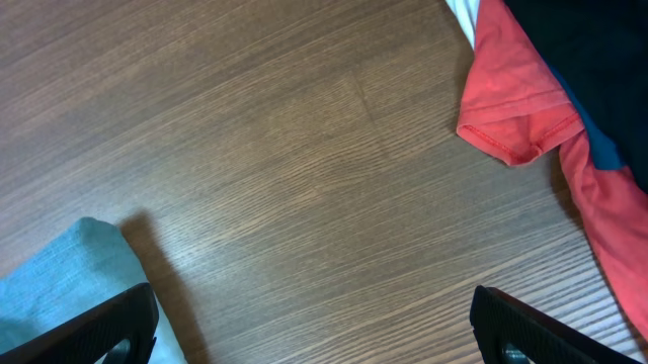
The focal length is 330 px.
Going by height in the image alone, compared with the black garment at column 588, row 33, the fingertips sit lower.
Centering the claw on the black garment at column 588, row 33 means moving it 0.225 meters right and 0.070 meters up.
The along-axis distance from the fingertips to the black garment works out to 0.232 meters.
